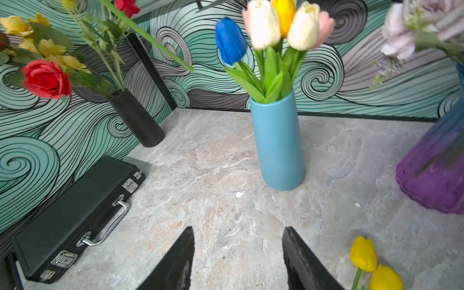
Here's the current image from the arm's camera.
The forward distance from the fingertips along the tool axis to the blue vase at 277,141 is 20.6 cm.
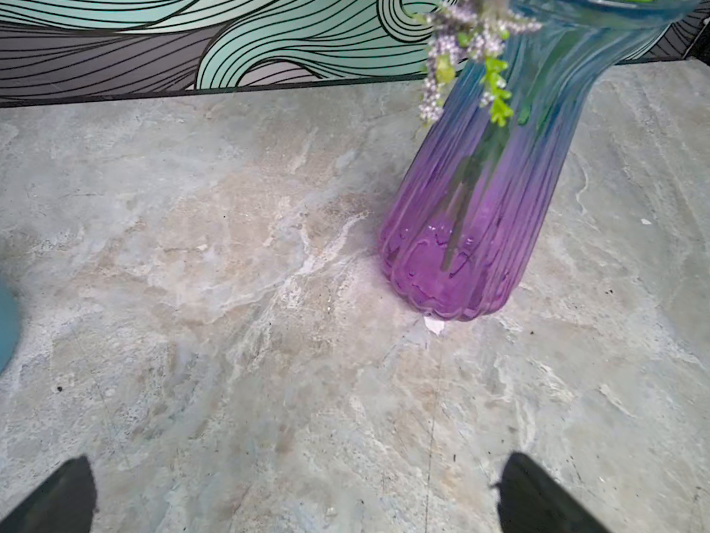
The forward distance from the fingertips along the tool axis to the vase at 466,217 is 17.7 cm.
